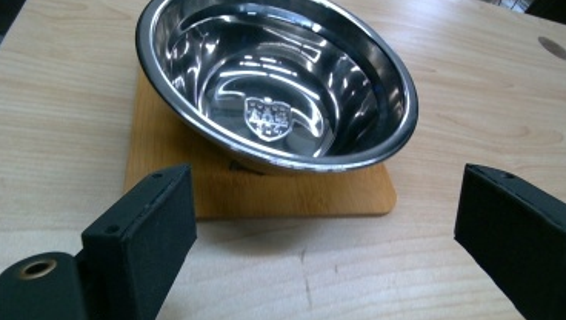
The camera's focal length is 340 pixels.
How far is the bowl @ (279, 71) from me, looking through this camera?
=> 0.209 meters.
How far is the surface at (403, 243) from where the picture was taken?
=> 0.174 meters.
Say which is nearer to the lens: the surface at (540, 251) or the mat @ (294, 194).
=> The surface at (540, 251).
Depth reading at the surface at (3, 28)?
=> 1.061 meters.
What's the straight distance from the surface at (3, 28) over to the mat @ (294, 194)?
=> 1.309 meters.
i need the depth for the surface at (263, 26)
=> 0.202 meters.
